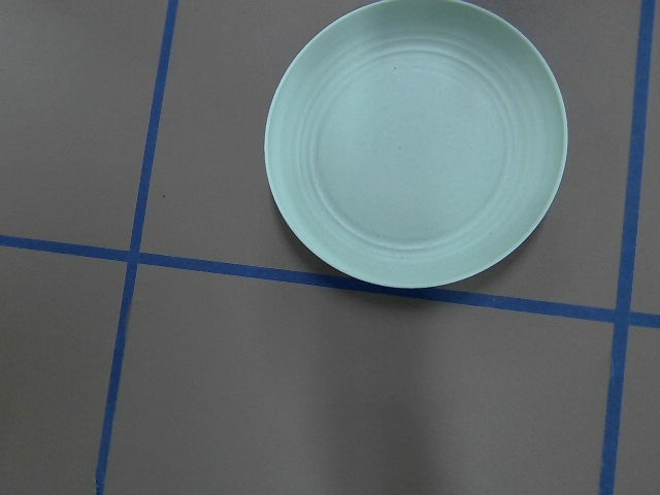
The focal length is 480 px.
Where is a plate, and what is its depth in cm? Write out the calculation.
Pixel: (418, 134)
Endpoints: (265, 143), (566, 143)
Apparent size = 566 − 265 = 301 px
True size ≈ 23.0 cm
Distance = focal length × true size ÷ apparent size = 480 × 23.0 ÷ 301 = 36.7 cm
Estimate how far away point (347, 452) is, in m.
0.388
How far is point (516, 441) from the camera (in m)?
0.367
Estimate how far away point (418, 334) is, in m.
0.385
